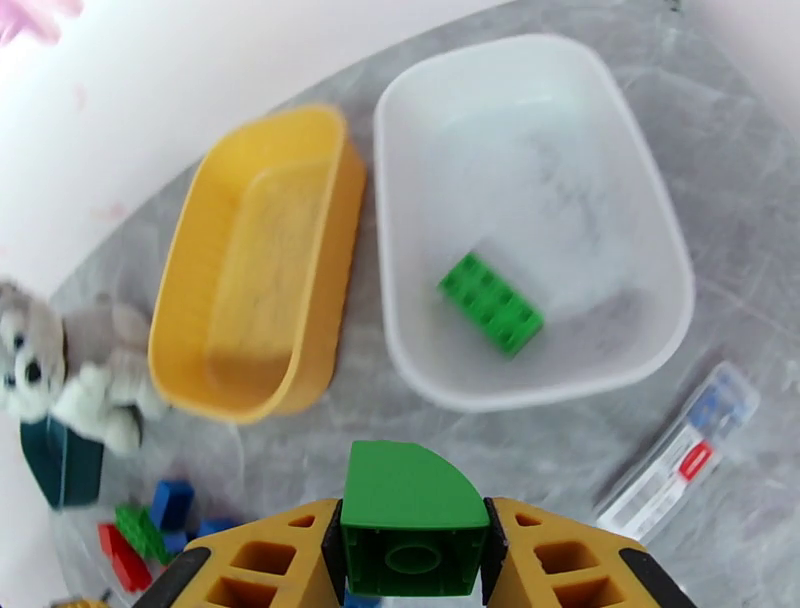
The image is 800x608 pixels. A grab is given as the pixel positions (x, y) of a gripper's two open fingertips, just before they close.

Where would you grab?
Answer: [[369, 226], [500, 207]]

